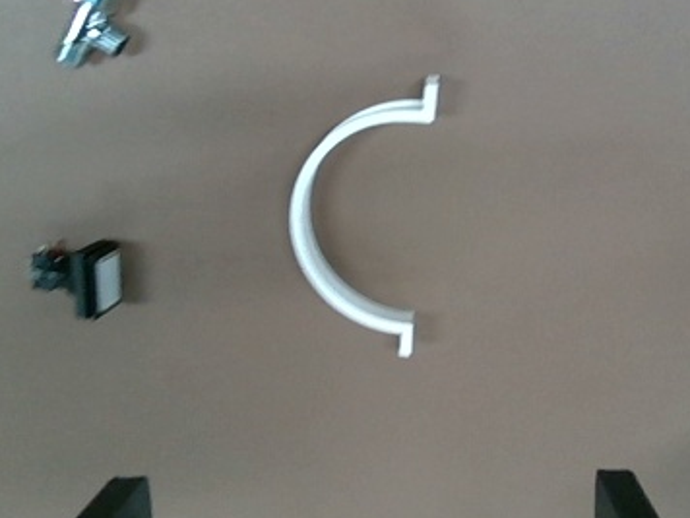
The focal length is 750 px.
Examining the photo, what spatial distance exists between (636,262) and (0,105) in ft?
1.501

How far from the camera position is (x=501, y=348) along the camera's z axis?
0.555 meters

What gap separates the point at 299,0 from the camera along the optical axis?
0.484 metres

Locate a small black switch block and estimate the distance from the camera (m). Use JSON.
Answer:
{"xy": [84, 276], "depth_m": 0.545}

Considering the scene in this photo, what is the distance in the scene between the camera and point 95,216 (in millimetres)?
560

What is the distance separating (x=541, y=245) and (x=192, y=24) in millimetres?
281

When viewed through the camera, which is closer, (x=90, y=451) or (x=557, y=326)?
(x=557, y=326)

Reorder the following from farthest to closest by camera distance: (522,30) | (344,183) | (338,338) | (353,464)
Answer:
1. (353,464)
2. (338,338)
3. (344,183)
4. (522,30)

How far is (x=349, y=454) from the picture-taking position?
1.986 feet

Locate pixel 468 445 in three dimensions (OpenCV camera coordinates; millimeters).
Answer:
(97, 144, 588)

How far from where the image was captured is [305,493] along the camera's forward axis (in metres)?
0.624

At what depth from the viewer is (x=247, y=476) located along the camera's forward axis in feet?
2.051

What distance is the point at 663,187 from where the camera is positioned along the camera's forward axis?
494 millimetres

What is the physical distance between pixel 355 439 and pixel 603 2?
0.370 m

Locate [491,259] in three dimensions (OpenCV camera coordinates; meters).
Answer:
(0.105, 0.000, 0.531)

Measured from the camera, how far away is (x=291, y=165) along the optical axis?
52.6cm

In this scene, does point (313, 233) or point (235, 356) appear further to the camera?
point (235, 356)

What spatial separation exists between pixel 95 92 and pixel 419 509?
400 mm
